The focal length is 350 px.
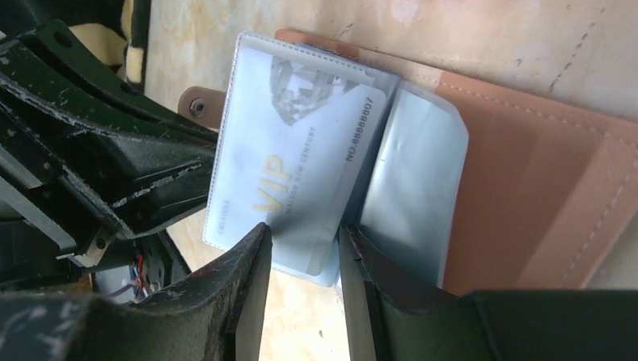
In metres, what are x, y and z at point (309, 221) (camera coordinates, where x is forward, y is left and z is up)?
(0.143, 0.004, -0.017)

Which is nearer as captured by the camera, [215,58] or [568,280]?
[568,280]

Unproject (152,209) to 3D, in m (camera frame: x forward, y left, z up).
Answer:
(0.183, 0.088, -0.015)

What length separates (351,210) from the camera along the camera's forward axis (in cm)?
14.0

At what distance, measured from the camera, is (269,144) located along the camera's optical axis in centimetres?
13.6

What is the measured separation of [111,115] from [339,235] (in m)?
0.11

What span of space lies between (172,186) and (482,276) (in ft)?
0.48

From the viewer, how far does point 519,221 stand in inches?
4.11

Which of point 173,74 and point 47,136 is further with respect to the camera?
point 173,74

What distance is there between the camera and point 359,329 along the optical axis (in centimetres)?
9.0

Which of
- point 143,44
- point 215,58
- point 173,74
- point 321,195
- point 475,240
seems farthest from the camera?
point 143,44

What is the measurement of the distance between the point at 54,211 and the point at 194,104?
86 millimetres

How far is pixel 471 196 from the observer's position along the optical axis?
115mm

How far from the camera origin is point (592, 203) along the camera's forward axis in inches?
3.56

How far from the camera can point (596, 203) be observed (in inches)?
3.54

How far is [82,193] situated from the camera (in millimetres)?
161

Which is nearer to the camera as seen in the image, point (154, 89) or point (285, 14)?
point (285, 14)

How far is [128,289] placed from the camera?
19.74 inches

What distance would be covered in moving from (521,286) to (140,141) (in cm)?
15.8

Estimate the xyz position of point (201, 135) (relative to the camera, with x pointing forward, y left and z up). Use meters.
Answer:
(0.171, 0.058, 0.022)

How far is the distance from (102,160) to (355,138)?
12.3 cm

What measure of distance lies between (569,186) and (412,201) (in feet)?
0.14

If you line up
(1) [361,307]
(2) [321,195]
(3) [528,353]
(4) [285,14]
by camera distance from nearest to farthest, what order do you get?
(3) [528,353]
(1) [361,307]
(2) [321,195]
(4) [285,14]
